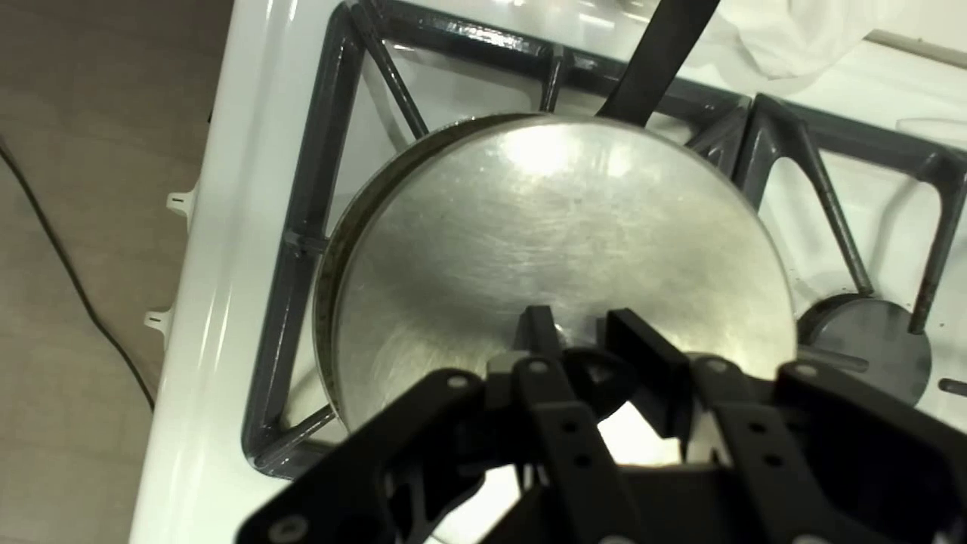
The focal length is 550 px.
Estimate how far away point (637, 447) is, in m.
0.15
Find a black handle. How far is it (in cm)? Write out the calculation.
Location: (669, 32)
Edges: (637, 46), (678, 69)
Apparent size = √((678 − 637)² + (69 − 46)²) = 47 px
Real size ≈ 1.9 cm
Distance from the camera = focal length × real size / apparent size = 550 × 1.9 / 47 = 22.2 cm
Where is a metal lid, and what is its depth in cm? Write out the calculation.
Location: (565, 214)
Edges: (337, 284), (765, 233)
Apparent size = √((765 − 337)² + (284 − 233)²) = 431 px
Real size ≈ 13.3 cm
Distance from the camera = focal length × real size / apparent size = 550 × 13.3 / 431 = 17.0 cm
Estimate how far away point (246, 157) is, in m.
0.29
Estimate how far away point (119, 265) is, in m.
1.22
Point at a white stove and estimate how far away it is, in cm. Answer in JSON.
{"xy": [206, 488], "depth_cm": 30.0}
